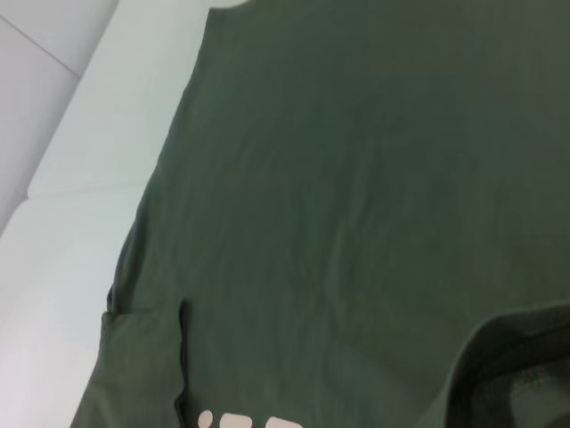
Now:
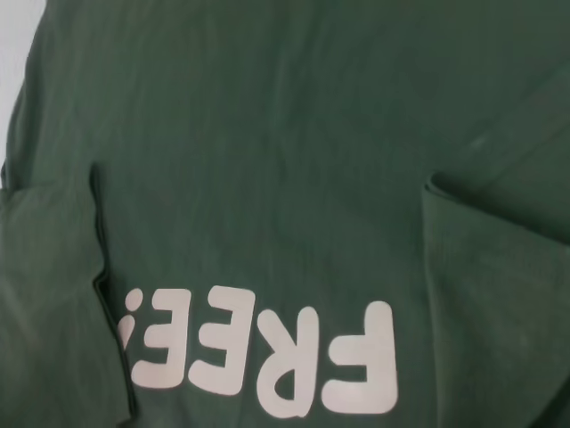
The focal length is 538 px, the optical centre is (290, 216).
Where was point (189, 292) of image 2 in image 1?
[250, 419]
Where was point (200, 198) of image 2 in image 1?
[265, 340]
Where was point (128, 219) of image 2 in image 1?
[207, 351]
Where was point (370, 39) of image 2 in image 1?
[404, 230]
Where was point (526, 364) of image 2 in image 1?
out of view
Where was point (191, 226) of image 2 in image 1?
[256, 362]
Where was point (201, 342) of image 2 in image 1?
out of view
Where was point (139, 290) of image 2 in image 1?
[210, 412]
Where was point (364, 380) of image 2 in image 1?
out of view
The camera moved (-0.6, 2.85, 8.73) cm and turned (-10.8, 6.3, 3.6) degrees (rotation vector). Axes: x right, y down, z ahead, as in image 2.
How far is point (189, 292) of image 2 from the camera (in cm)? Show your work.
Match in image 1: (250, 419)
Lens distortion: small
With the camera's turn undone = (250, 419) rotated by (10.8, -6.3, -3.6) degrees = (203, 315)
Disparity in y = 315 - 292 = 23 px
Pixels from centre = 315 - 216 = 99 px
Depth = (focal length × move down - pixels from centre × move ahead) / disparity = (538 × 2.85 - 99 × 8.73) / 23 = (1533.3 - 864.27) / 23 = 669.03 / 23 = 29.1 cm
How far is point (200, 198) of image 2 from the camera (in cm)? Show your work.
Match in image 1: (265, 340)
Lens distortion: small
With the camera's turn undone = (265, 340) rotated by (10.8, -6.3, -3.6) degrees = (211, 240)
Disparity in y = 240 - 198 = 42 px
Pixels from centre = 240 - 216 = 24 px
Depth = (focal length × move down - pixels from centre × move ahead) / disparity = (538 × 2.85 - 24 × 8.73) / 42 = (1533.3 - 209.52) / 42 = 1323.78 / 42 = 31.5 cm
